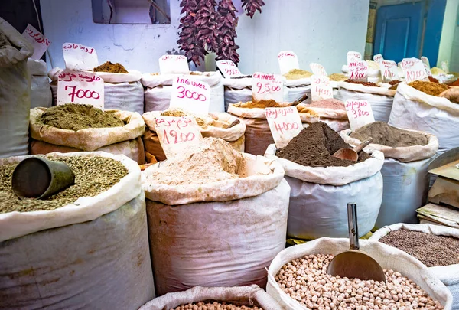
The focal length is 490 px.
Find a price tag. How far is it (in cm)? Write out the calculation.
Location: (80, 88)
Edges: (57, 83), (103, 93)
Apparent span = √((103 − 57)² + (93 − 83)²) = 47 px
Physical span ≈ 18.2 cm
Depth = focal length × physical span / apparent span = 490 × 18.2 / 47 = 189.7 cm
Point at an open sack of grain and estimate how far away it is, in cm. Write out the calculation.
Location: (214, 217)
Edges: (159, 294), (258, 156)
Apparent span = √((258 − 159)² + (294 − 156)²) = 170 px
Physical span ≈ 46.8 cm
Depth = focal length × physical span / apparent span = 490 × 46.8 / 170 = 134.9 cm
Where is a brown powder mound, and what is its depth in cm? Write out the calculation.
Location: (317, 148)
Edges: (278, 150), (369, 155)
Apparent span = √((369 − 278)² + (155 − 150)²) = 91 px
Physical span ≈ 32.2 cm
Depth = focal length × physical span / apparent span = 490 × 32.2 / 91 = 173.4 cm
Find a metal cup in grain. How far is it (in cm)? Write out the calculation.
Location: (40, 177)
Edges: (11, 181), (74, 174)
Apparent span = √((74 − 11)² + (181 − 174)²) = 63 px
Physical span ≈ 14.6 cm
Depth = focal length × physical span / apparent span = 490 × 14.6 / 63 = 113.6 cm
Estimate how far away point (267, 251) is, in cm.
141.3
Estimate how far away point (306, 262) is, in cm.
145.8
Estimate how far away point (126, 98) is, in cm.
214.6
